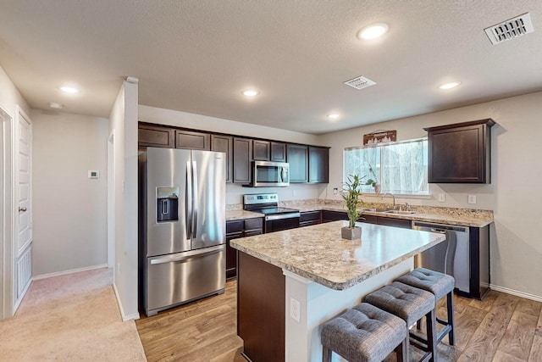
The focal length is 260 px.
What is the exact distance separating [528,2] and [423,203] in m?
3.01

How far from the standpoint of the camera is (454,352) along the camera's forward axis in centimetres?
208

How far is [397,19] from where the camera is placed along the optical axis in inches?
64.9

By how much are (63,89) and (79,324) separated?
248cm

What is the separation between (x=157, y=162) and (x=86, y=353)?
68.7 inches

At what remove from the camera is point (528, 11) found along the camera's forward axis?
1.58 m

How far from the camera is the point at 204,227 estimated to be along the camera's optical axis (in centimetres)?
304

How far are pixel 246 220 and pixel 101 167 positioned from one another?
2.51 m

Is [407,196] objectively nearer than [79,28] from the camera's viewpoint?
No

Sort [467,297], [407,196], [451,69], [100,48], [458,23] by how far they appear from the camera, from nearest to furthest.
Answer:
1. [458,23]
2. [100,48]
3. [451,69]
4. [467,297]
5. [407,196]

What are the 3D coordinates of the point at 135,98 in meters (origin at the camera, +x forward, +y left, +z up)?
(2.63, 1.38, 0.83)

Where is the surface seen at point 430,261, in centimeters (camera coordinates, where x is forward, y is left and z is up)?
(329, -203, -103)

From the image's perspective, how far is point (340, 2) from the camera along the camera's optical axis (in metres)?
1.50

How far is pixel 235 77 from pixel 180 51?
2.11ft

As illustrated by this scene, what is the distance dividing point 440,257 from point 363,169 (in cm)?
208

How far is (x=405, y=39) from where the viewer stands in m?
1.88

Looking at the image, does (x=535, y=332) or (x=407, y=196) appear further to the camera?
(x=407, y=196)

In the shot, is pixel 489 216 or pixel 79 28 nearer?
pixel 79 28

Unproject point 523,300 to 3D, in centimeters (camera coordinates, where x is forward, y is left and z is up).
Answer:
(301, -294, -139)

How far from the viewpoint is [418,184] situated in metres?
4.12

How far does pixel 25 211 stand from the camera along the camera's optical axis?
3293 mm

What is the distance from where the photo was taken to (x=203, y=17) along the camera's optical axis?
1644 mm

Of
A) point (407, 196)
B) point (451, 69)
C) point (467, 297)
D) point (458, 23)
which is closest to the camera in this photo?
point (458, 23)
